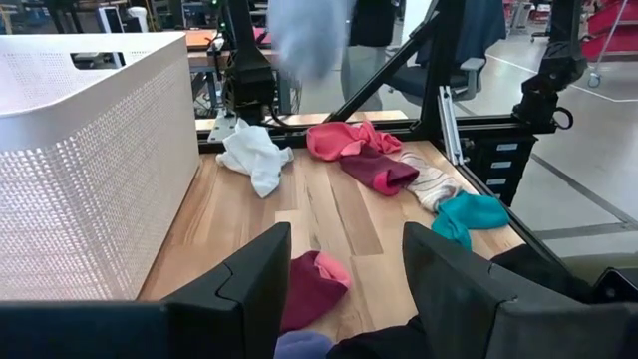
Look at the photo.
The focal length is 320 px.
Determine which of the teal sock at [469, 213] and the maroon garment at [311, 287] is farther from the gripper's fingertips and name it.

The teal sock

To reach the white garment at [254, 158], does the striped sock at [431, 181] need to go left or right, judging by the image?

Left

The white garment at [254, 158] is the goal: which vertical direction on screen gets the teal sock at [469, 213] there?

Up

If the striped sock at [431, 181] is the reference, is the maroon garment at [311, 287] farther from the camera or closer?

Closer

